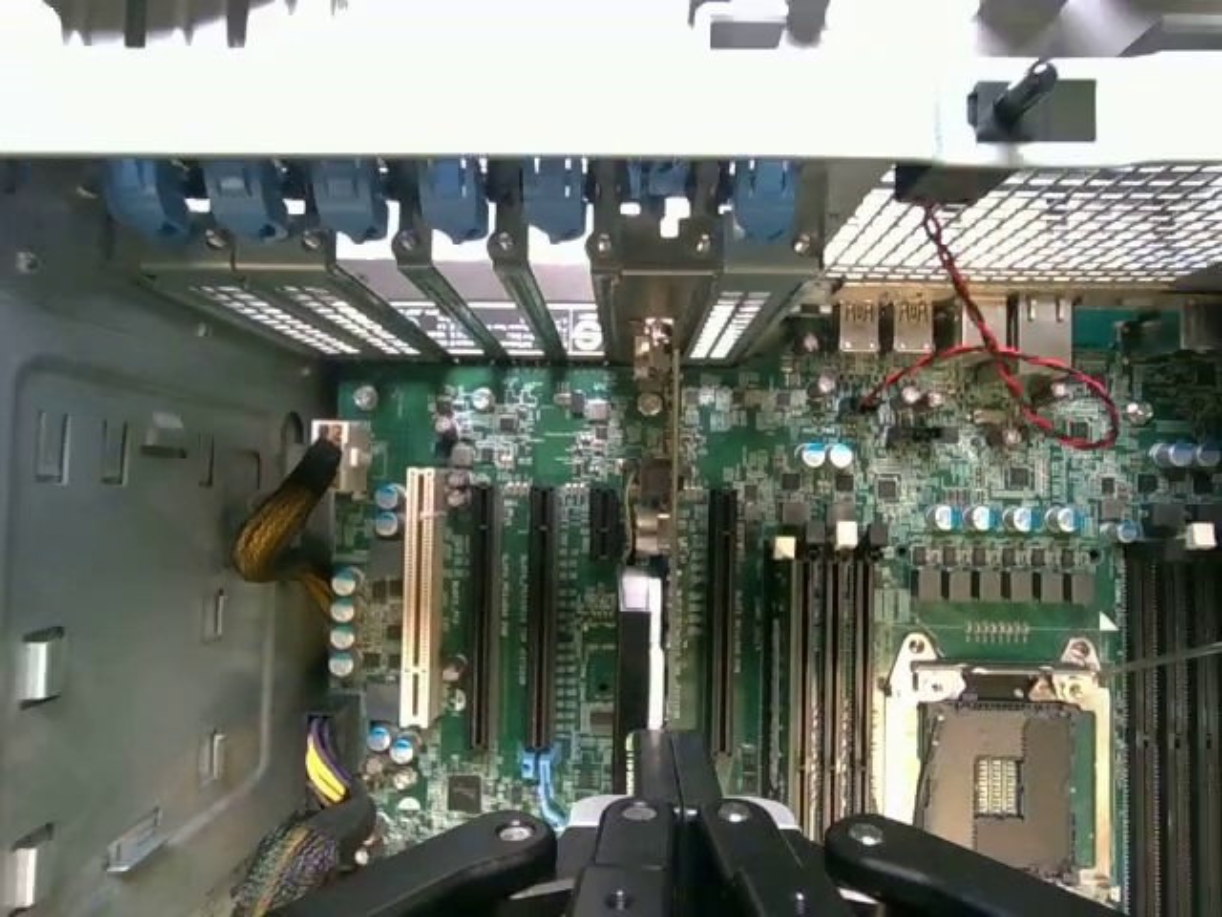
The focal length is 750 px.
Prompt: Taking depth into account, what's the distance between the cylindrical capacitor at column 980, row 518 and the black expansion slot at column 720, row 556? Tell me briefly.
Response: roughly 3.5 inches

